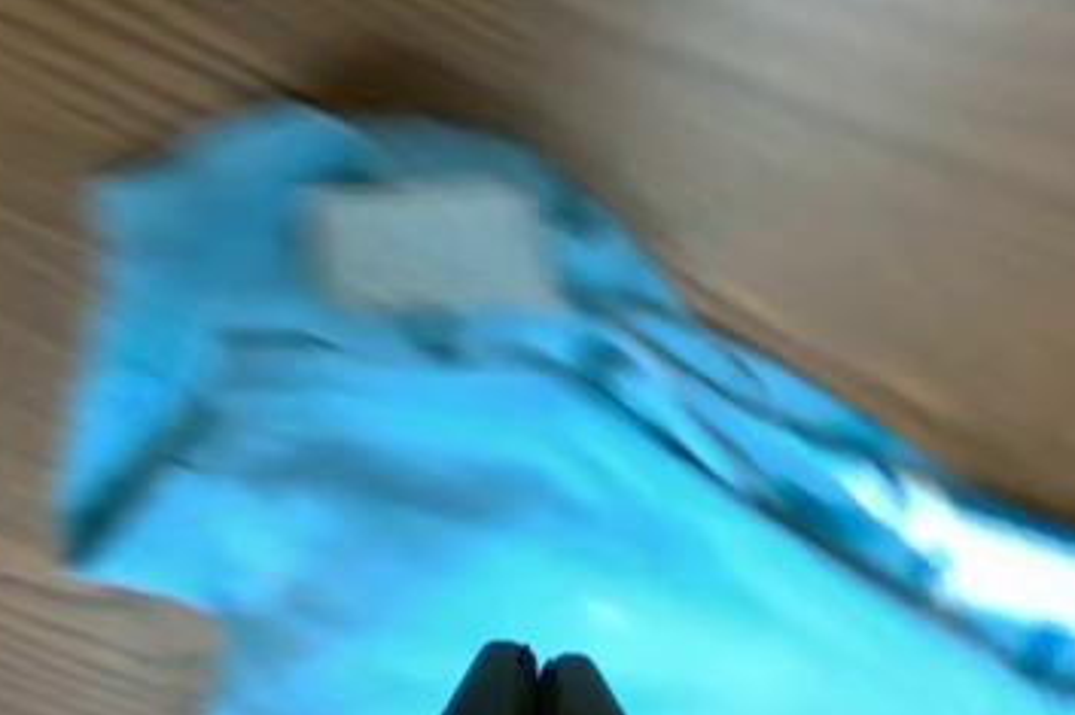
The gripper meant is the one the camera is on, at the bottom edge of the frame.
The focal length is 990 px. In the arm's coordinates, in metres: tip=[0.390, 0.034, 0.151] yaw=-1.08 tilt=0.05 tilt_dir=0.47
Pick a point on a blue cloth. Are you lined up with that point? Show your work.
Blue cloth: at (406, 488)
Where the gripper would land: (539, 251)
Error right in the picture: about -0.036 m
Error up in the picture: about -0.073 m
Picture right, in the arm's axes = (cos(yaw), sin(yaw)) = (cos(-1.08), sin(-1.08)) = (0.471, -0.882)
Picture up, in the arm's axes = (-sin(yaw), cos(yaw)) = (0.882, 0.471)
Move = error right * picture right + error up * picture up = -0.036 * (0.471, -0.882) + (-0.073) * (0.882, 0.471) = (-0.081, -0.003) m
New position = tip + move = (0.390, 0.034) + (-0.081, -0.003) = (0.309, 0.031) m
Length of the move = sqrt((-0.081)^2 + (-0.003)^2) = 0.081 m
Lined up (within 0.02 m)? 0.081 >= 0.02, so no
